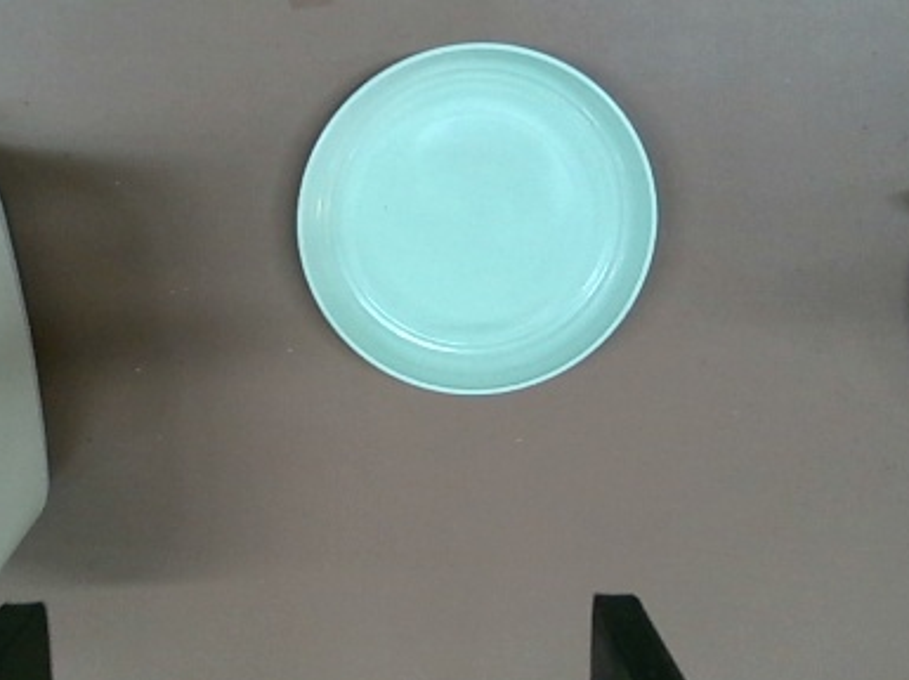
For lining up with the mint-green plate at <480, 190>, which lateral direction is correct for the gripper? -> right
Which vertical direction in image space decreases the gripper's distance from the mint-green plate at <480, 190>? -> up
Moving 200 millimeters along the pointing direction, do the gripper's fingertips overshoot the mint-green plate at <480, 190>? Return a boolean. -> false
